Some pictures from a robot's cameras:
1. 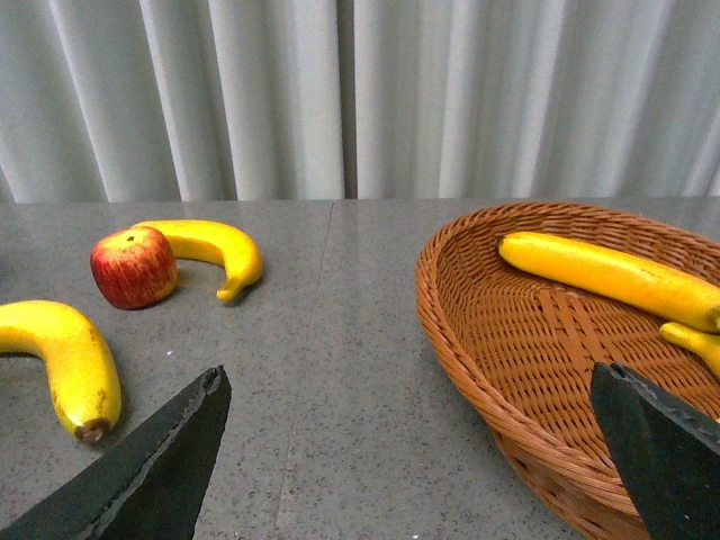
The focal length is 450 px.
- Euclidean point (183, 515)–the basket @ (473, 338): 28.2 cm
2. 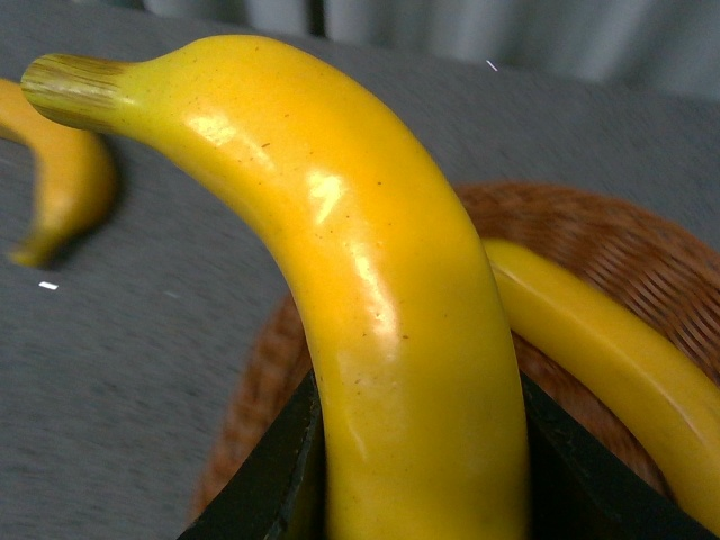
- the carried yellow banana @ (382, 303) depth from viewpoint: 7.1 cm
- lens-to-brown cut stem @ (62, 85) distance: 10.2 cm
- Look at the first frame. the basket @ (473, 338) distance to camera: 33.6 cm
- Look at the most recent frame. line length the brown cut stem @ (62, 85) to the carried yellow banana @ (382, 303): 9.2 cm
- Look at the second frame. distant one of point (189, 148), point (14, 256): Point (14, 256)
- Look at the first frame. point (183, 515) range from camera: 7.9 cm
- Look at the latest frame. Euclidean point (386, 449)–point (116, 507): 20.5 cm
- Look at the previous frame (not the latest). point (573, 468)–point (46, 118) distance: 73.3 cm
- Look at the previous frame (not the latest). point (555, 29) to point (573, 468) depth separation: 36.1 cm
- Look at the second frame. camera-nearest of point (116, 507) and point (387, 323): Point (387, 323)
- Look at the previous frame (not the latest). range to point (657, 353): 32.4 cm
